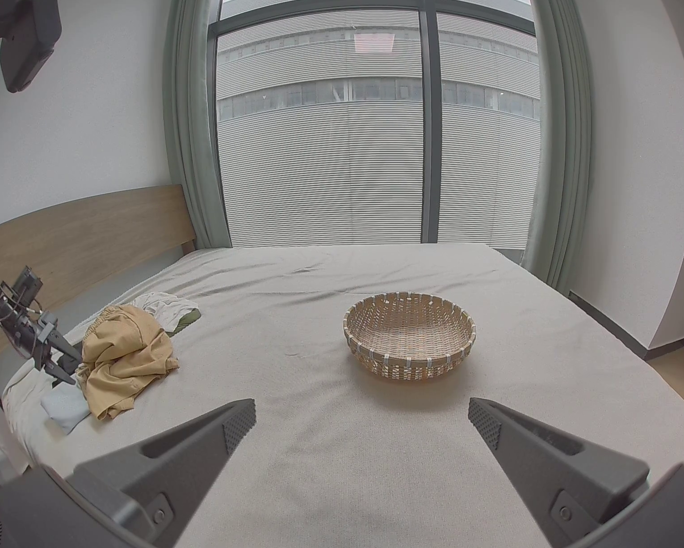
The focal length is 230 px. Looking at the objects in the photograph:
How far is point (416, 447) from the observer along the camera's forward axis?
0.895 feet

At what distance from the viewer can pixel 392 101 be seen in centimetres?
122.2

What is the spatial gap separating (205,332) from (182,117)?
4.708 feet

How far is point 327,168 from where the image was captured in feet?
4.586

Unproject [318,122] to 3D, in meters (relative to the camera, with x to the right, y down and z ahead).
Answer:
(-0.156, -0.939, 1.306)

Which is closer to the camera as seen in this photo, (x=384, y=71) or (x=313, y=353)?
(x=313, y=353)

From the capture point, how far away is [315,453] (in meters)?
0.285

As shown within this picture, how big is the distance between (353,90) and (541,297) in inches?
58.33

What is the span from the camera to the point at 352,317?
20.54 inches

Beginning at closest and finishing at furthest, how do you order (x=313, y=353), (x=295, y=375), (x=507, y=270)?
1. (x=295, y=375)
2. (x=313, y=353)
3. (x=507, y=270)

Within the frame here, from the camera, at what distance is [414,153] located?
1.323 metres

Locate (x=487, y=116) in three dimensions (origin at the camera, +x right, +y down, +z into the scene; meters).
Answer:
(0.836, -0.948, 1.062)

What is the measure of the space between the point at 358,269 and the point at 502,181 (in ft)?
3.552

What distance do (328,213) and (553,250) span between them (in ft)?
4.931

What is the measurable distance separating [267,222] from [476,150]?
4.580 feet

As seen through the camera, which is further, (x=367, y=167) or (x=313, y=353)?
(x=367, y=167)

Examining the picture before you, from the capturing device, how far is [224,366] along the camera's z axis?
0.478 metres

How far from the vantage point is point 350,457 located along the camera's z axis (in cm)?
27.5

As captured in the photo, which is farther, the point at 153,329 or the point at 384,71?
the point at 384,71

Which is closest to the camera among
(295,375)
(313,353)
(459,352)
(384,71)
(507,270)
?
(459,352)

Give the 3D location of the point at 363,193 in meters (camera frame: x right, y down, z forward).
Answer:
(0.135, -0.515, 1.432)

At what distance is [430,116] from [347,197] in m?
0.700

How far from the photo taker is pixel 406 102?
121.6cm
